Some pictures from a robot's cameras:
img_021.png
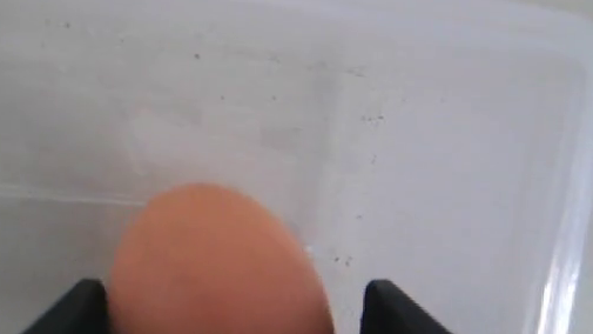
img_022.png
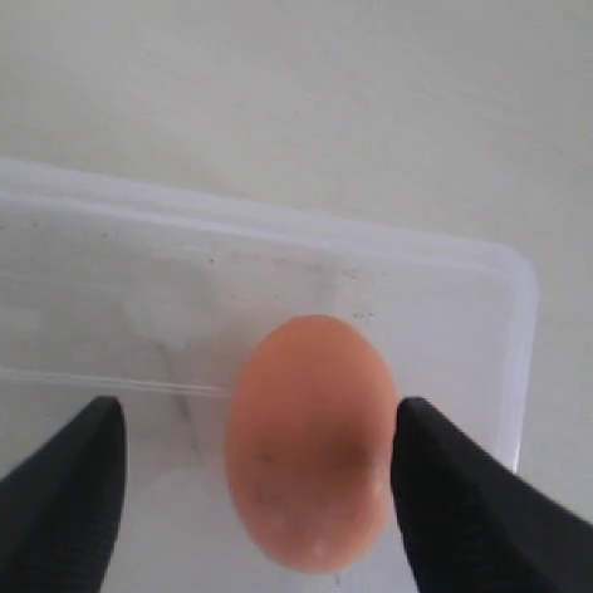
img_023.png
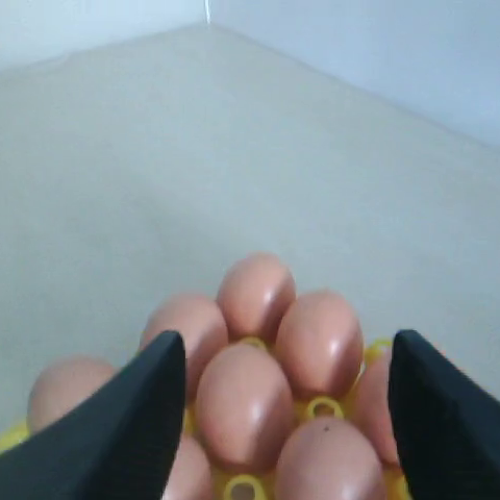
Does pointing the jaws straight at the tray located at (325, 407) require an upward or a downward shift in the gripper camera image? down
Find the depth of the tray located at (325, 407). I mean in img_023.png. 22.6 cm
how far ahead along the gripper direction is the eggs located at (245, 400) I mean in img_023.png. 6.7 cm
